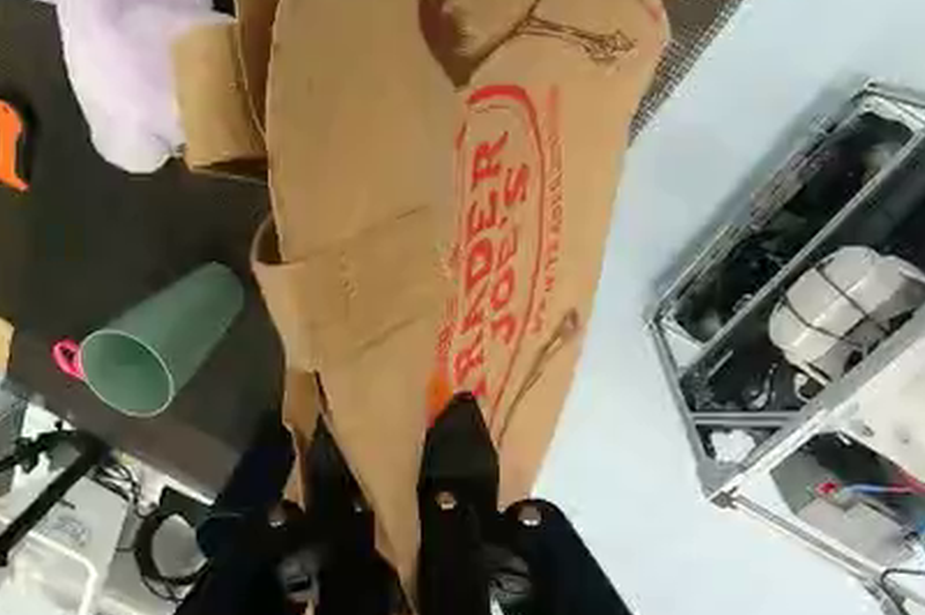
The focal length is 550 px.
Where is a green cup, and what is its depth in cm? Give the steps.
Pixel: (197, 306)
Endpoints: (96, 393), (244, 294)
Size in the image = sqrt((244 - 96)^2 + (393 - 294)^2) = 178 px
Real size: about 16.9 cm
Distance = focal length * real size / size in the image = 550 * 16.9 / 178 = 52.2 cm
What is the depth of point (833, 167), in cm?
93.9
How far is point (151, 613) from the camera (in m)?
1.034
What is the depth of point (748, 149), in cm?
104.3
